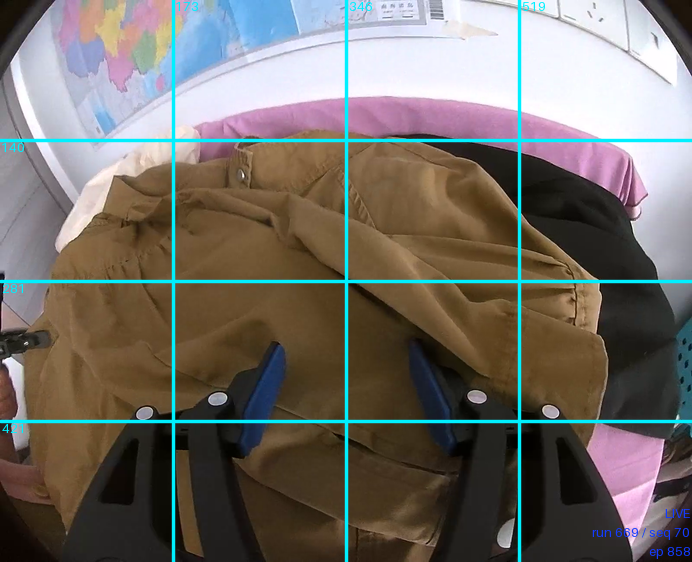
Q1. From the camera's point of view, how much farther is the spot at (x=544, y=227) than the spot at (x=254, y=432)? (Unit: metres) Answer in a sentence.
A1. From the camera, the spot at (x=544, y=227) is more distant than the spot at (x=254, y=432) by 0.066 metres.

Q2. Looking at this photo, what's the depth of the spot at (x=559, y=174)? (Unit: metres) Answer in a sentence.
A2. The camera sees the spot at (x=559, y=174) at a depth of 0.151 metres.

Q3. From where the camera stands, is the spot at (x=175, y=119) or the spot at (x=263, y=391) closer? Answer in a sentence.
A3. Depth-wise, of the spot at (x=175, y=119) and the spot at (x=263, y=391), the nearer is the spot at (x=263, y=391).

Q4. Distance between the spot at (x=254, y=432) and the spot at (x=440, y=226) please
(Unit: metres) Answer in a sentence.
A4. The straight-line distance between the spot at (x=254, y=432) and the spot at (x=440, y=226) is 0.140 metres.

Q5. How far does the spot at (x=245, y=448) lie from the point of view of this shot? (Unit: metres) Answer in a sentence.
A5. In this image, the depth of the spot at (x=245, y=448) is roughly 0.061 metres.

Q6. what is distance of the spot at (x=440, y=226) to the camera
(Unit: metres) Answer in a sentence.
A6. The spot at (x=440, y=226) has a depth from the camera of 0.148 metres.

